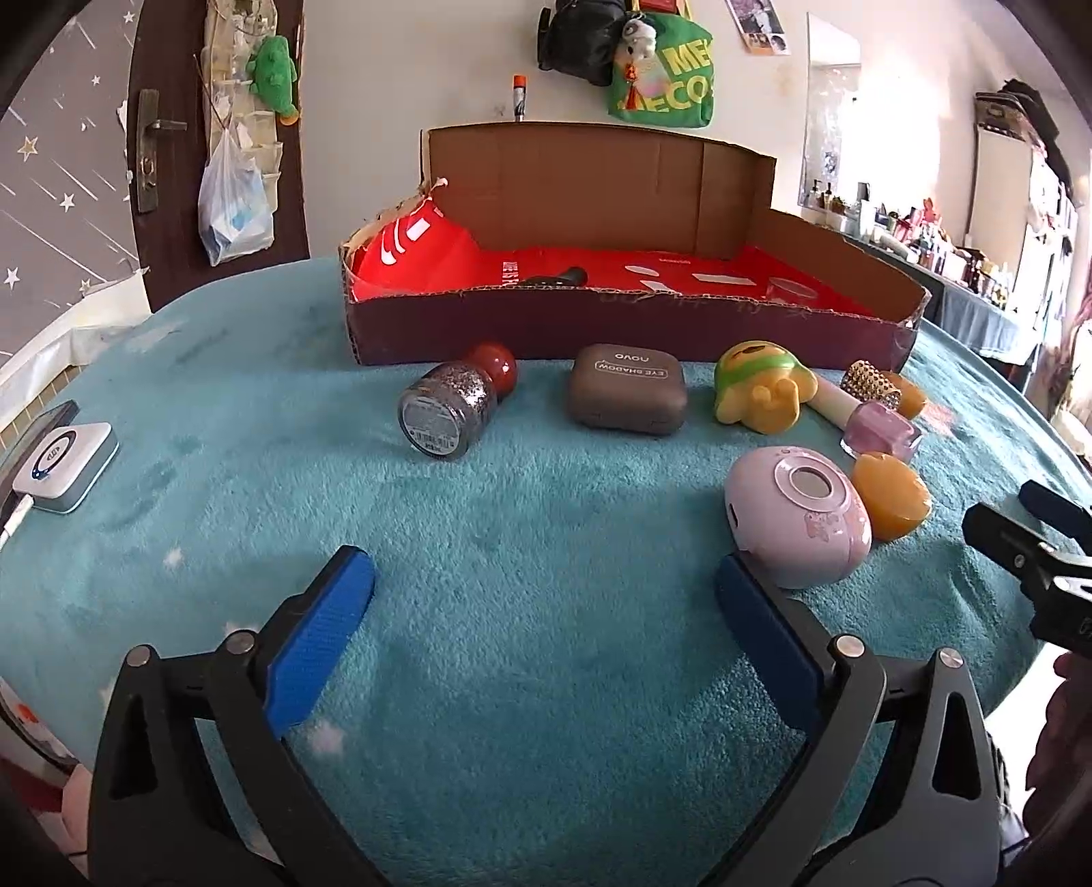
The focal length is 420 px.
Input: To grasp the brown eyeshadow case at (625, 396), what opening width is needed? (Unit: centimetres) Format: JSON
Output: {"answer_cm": 4.7}
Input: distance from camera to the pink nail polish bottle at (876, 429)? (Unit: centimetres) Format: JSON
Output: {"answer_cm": 14.1}
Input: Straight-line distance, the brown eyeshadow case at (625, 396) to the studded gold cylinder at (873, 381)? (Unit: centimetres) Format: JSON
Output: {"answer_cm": 14.4}
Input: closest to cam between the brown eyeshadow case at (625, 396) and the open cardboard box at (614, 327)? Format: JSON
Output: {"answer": "brown eyeshadow case"}
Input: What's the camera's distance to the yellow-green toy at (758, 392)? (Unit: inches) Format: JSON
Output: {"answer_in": 5.8}
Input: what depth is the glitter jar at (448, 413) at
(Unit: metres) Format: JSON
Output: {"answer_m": 0.137}
